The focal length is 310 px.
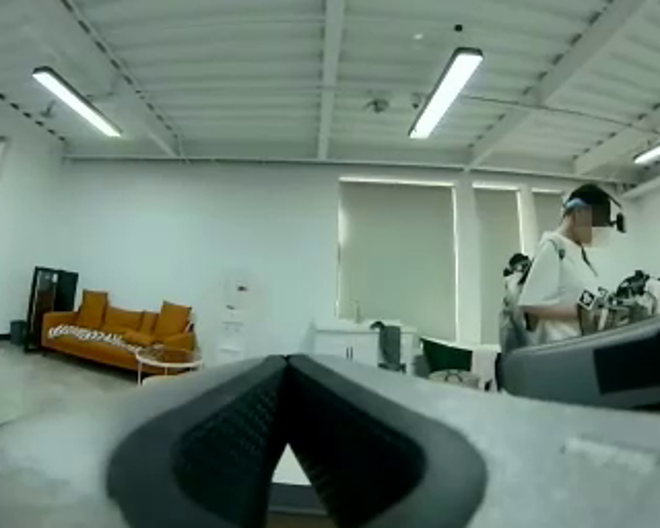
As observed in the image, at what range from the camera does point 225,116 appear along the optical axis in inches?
106.57

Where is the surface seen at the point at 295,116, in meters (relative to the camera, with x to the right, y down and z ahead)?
(-0.300, -1.411, 2.741)

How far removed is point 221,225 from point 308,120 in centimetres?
152.2

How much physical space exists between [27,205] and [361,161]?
4.154 m

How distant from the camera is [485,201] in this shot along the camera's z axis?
3672mm

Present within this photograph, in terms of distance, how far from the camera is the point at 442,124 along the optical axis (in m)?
2.862

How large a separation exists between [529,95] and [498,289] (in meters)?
2.185

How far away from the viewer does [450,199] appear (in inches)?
144.69

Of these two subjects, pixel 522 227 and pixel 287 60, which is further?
pixel 522 227

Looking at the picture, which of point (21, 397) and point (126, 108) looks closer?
point (21, 397)

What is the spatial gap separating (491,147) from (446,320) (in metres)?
1.939

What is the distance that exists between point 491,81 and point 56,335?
15.491 ft

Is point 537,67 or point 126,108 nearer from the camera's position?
point 537,67

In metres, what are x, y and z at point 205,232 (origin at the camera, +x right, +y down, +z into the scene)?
(-1.406, -0.332, 3.321)

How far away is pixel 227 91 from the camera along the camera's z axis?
2.291m

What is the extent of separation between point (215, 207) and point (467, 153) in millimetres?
3016

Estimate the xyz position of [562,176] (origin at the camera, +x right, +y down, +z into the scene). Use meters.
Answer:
(3.038, -0.980, 3.547)

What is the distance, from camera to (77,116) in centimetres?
248.6

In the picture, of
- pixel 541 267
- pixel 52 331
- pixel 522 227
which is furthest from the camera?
pixel 522 227

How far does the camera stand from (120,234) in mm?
3215

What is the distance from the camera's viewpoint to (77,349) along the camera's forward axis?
2.536m

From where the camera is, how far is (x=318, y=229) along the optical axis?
3437 mm

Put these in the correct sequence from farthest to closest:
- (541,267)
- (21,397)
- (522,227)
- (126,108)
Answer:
1. (522,227)
2. (126,108)
3. (21,397)
4. (541,267)
